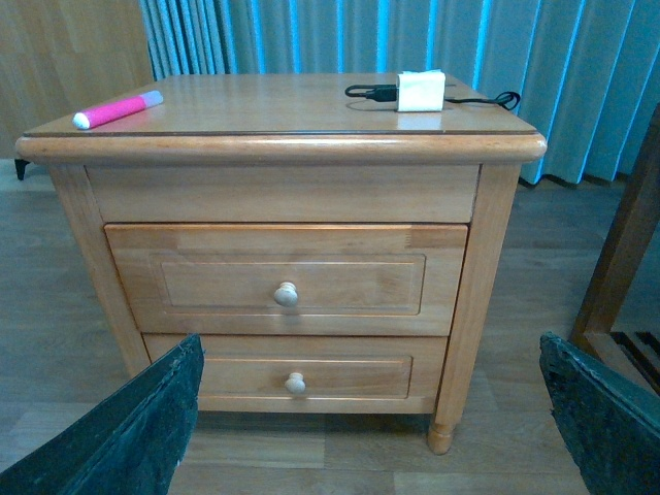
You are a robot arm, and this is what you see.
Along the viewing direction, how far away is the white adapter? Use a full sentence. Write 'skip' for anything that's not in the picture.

Measured from the camera, the white adapter is 42.1 centimetres away.

